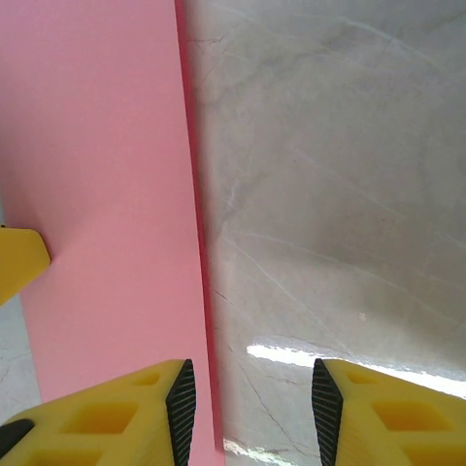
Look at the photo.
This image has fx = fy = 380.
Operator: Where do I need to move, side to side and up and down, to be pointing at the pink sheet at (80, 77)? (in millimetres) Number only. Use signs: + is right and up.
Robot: [-64, +63]
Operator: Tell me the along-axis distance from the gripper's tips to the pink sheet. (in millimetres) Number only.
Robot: 83
